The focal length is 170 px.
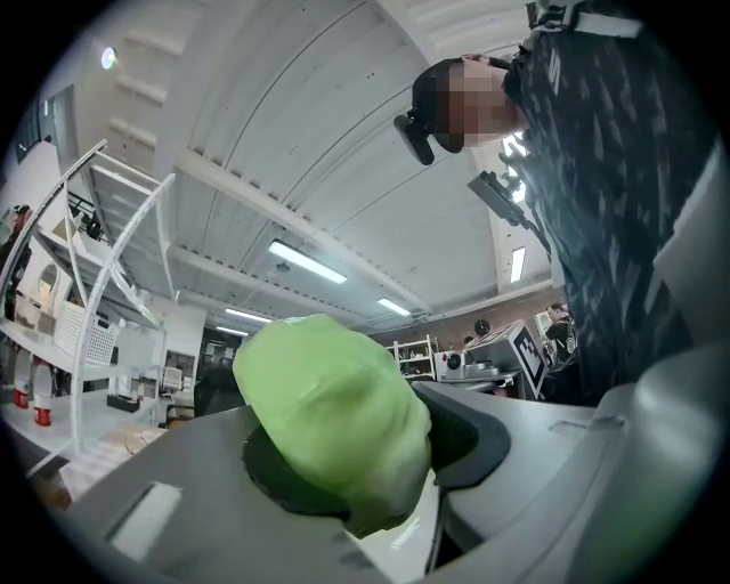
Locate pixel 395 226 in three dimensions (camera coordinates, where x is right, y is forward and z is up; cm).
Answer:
(32.8, 217.4, 89.7)

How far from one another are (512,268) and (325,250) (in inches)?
119.94

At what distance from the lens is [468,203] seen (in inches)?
70.42

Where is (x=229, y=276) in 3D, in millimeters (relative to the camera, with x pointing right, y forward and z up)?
(-2616, 2675, 327)

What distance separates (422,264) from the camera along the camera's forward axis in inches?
116.32

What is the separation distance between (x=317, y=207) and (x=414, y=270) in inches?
80.27

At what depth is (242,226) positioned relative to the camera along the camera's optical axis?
1.934 metres

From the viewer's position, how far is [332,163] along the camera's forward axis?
138.4cm

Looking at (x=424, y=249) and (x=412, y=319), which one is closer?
(x=424, y=249)

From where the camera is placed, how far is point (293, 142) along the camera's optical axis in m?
1.141

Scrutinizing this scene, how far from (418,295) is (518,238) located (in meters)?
2.483

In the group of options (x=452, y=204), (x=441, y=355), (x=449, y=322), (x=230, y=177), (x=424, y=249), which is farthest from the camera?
(x=449, y=322)

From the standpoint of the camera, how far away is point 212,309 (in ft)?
14.246

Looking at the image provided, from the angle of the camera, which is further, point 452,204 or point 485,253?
point 485,253

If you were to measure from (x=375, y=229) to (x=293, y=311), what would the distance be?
12.277 ft

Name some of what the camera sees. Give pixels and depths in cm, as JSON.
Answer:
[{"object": "vegetable", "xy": [332, 416], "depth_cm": 6.0}]

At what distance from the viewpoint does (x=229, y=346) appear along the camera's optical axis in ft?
16.892

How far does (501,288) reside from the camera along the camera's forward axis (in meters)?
3.631
